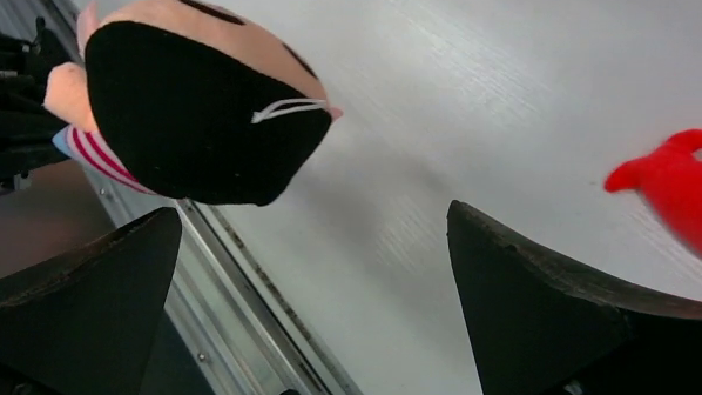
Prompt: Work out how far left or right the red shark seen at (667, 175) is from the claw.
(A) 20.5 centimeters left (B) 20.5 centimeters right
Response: (B) 20.5 centimeters right

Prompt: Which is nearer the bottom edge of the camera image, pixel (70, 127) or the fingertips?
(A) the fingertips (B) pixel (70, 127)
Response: (A) the fingertips

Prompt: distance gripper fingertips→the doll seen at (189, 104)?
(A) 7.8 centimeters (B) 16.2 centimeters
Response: (A) 7.8 centimeters

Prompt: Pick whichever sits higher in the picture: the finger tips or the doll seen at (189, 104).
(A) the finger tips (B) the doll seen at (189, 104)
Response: (B) the doll seen at (189, 104)

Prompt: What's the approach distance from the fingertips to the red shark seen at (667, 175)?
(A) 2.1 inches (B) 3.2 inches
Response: (B) 3.2 inches

